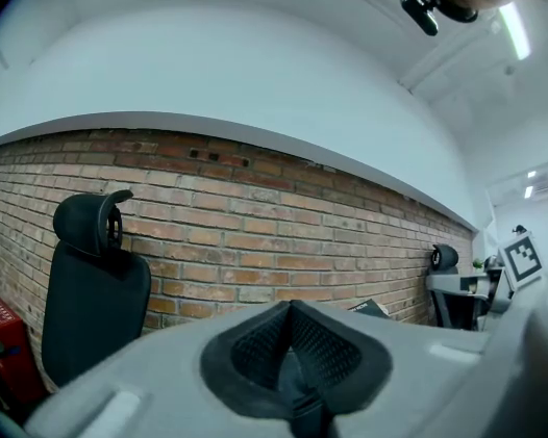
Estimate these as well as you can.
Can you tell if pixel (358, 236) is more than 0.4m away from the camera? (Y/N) Y
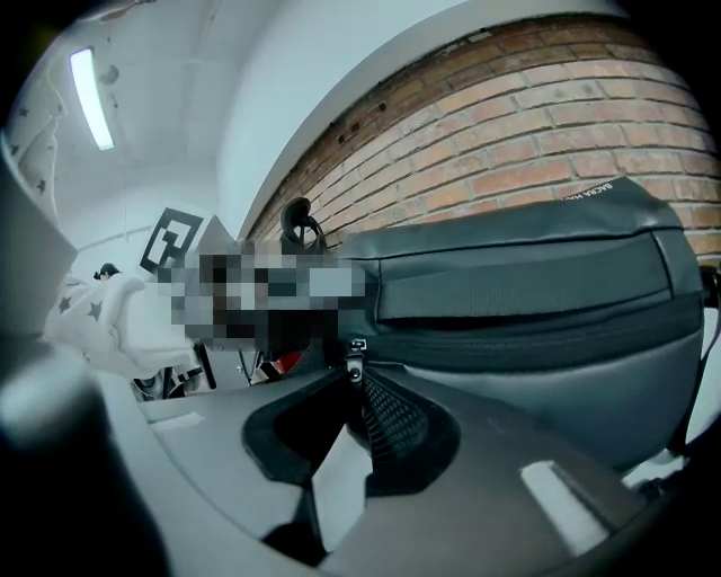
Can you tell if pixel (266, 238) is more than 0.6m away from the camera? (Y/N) Y
